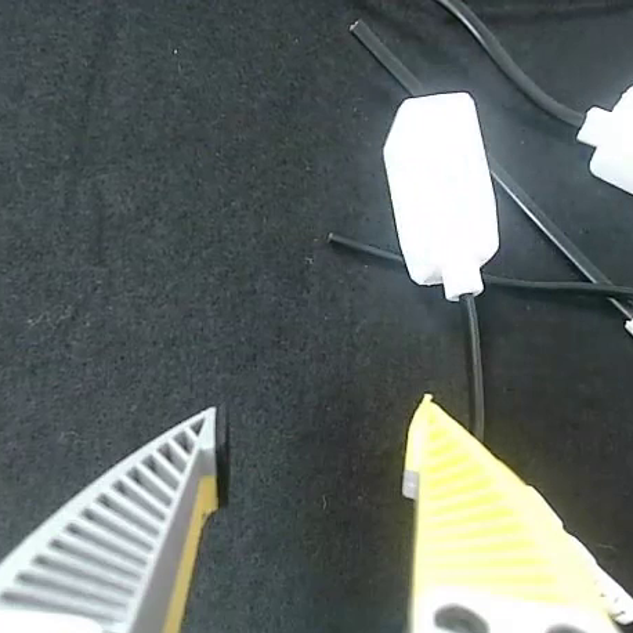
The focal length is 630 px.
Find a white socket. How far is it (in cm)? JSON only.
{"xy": [442, 185], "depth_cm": 17.2}
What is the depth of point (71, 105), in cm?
21.5
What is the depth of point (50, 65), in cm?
22.0
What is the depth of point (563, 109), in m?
0.214
